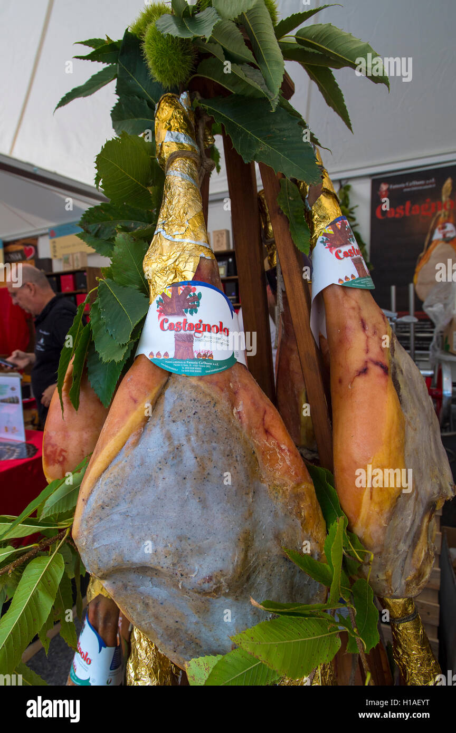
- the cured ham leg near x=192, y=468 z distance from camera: 51.3 centimeters
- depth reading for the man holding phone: 208.4 centimeters
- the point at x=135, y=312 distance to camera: 57.1 centimeters
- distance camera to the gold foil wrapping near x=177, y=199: 59.6 centimeters
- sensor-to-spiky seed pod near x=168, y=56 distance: 59.3 centimeters
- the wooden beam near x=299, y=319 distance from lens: 64.8 centimeters
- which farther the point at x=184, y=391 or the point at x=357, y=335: the point at x=357, y=335
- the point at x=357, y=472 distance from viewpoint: 58.0 centimeters
